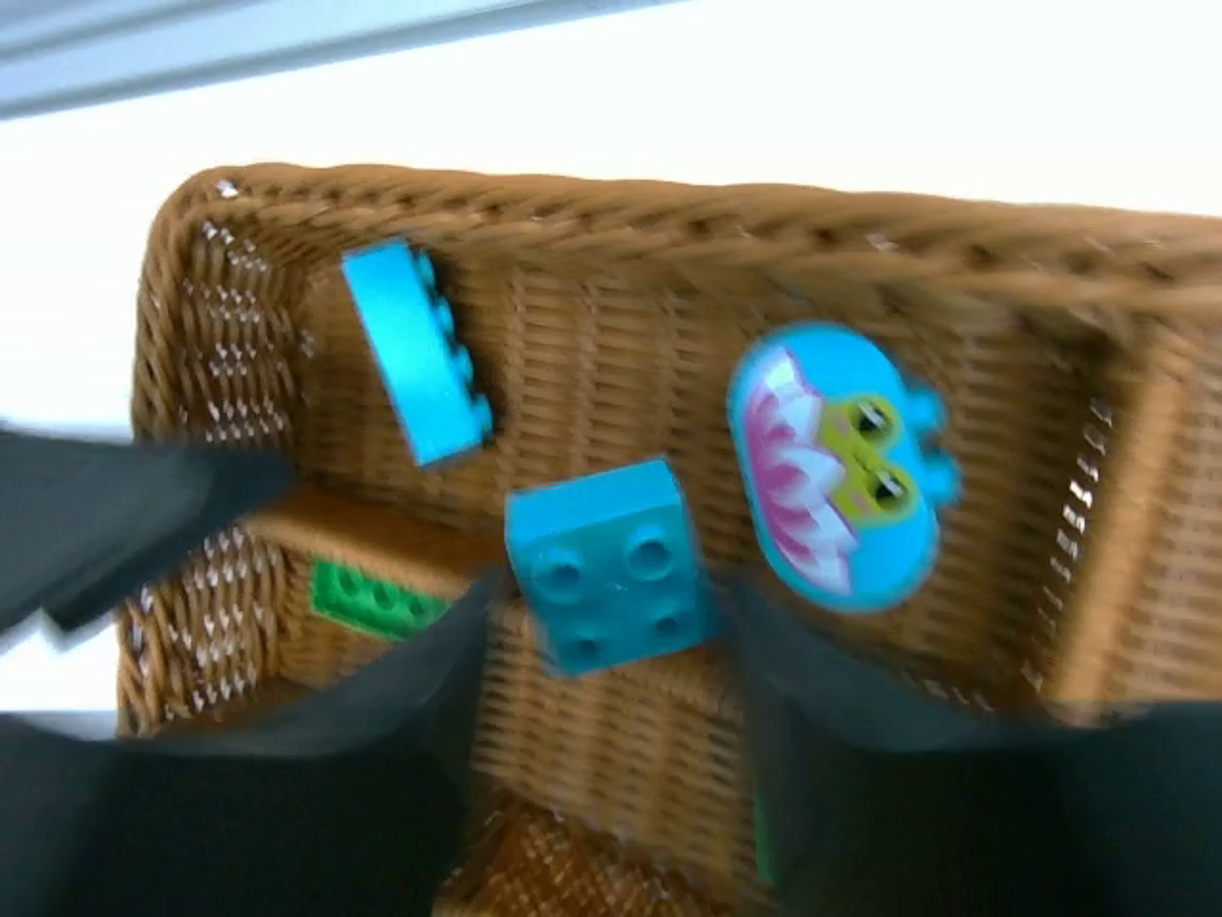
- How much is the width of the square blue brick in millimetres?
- 35mm.
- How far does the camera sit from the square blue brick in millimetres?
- 142mm.
